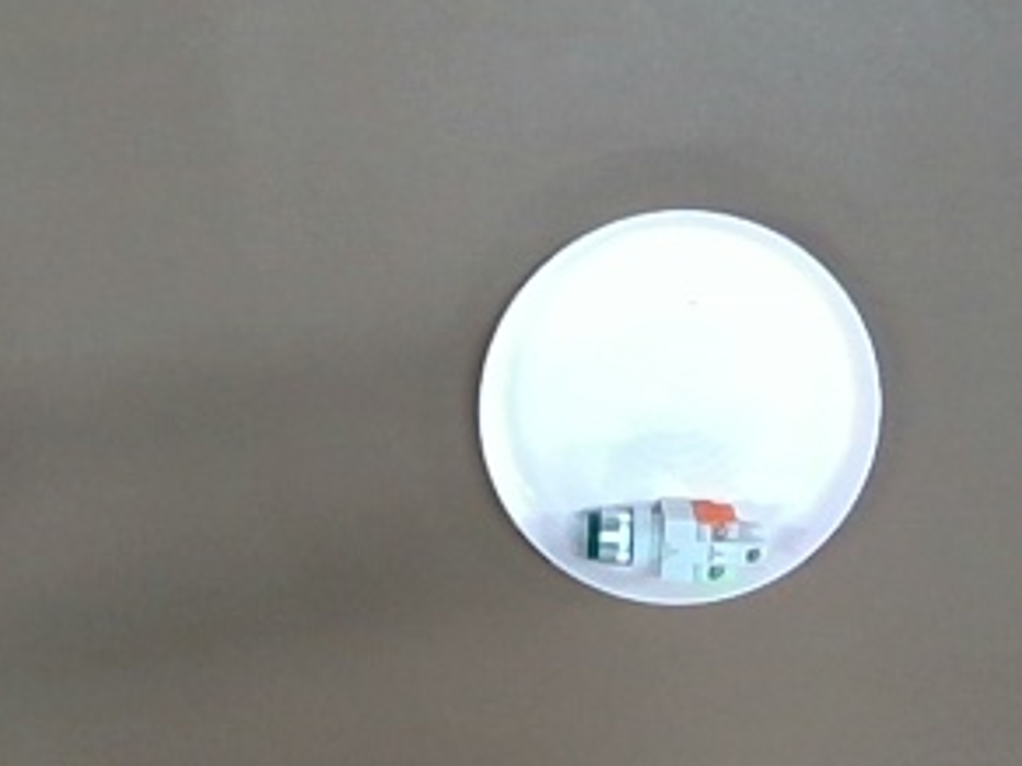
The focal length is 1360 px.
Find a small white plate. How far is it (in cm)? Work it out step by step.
Location: (687, 355)
Opposite edges: (539, 549), (821, 267)
Apparent span = sqrt((821 - 539)**2 + (549 - 267)**2) = 399 px
Real span ~ 18.5 cm
Distance = focal length * real span / apparent span = 1360 * 18.5 / 399 = 63.1 cm
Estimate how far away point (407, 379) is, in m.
0.642
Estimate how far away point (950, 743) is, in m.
0.669
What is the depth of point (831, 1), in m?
0.608
